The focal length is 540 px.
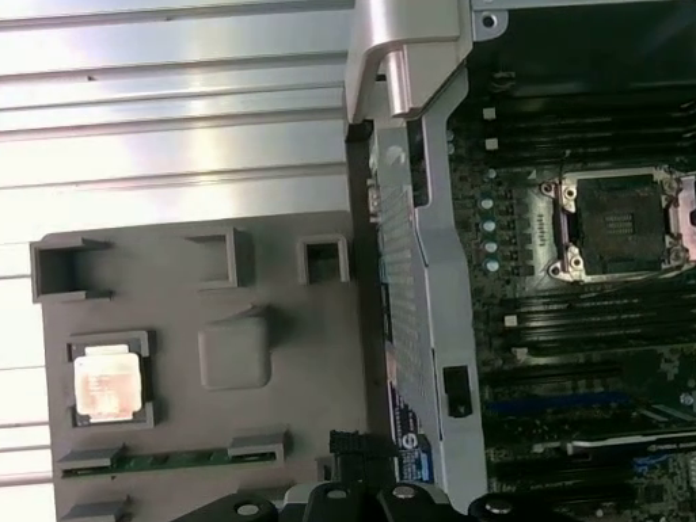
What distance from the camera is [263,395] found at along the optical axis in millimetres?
365

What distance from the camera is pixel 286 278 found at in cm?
36.8

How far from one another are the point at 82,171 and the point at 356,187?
7.58 inches

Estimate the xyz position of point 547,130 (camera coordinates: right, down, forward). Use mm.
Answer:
(136, -89, 367)

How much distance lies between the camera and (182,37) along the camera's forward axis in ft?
1.22

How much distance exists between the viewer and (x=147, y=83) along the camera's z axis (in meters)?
0.37

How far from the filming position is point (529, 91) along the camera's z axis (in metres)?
0.36

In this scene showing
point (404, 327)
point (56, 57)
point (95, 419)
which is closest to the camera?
point (404, 327)

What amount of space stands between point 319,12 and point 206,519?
0.36 meters

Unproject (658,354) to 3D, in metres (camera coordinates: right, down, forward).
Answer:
(0.211, 0.064, 0.370)

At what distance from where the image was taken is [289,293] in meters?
0.37

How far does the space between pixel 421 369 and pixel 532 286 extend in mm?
161

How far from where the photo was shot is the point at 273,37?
376 millimetres

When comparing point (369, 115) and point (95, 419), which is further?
point (95, 419)

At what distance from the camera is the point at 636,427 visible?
302mm

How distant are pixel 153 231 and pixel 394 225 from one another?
0.18 meters

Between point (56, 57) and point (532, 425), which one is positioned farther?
point (56, 57)

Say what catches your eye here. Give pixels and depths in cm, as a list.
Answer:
- slatted table [126,53]: 37.1 cm
